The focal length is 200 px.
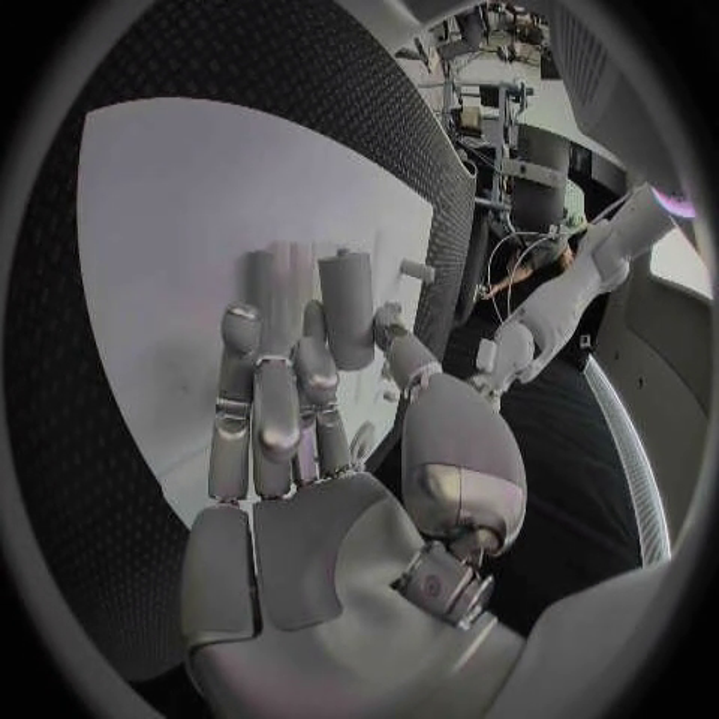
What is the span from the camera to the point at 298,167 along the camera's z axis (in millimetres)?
108

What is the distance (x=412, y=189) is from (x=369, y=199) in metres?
0.102

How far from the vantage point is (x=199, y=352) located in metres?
0.098

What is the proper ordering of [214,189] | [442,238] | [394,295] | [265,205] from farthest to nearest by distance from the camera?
[442,238]
[394,295]
[265,205]
[214,189]

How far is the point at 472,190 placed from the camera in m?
0.457

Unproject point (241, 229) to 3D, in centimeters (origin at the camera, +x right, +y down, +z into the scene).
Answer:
(-6.5, -6.0, 9.7)

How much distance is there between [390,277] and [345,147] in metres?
0.132

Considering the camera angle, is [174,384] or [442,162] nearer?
[174,384]

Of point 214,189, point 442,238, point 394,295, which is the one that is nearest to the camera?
point 214,189

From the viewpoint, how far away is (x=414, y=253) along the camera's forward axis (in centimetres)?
26.9

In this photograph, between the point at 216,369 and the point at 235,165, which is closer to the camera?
the point at 235,165

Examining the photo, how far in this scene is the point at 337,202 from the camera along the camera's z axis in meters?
0.142

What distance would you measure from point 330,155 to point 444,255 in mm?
356

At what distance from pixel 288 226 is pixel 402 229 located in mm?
160

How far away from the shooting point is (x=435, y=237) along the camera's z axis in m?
0.326

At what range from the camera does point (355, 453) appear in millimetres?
295

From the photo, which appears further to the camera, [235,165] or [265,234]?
[265,234]

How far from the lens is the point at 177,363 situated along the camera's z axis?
8.9 centimetres

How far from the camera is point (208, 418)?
0.368 feet

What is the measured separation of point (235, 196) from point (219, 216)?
0.043 feet

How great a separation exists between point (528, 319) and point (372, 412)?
0.348m

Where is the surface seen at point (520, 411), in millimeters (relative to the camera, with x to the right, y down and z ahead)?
(1124, 290, 1062)

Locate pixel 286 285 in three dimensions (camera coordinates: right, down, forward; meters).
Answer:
(-0.045, -0.039, 0.126)
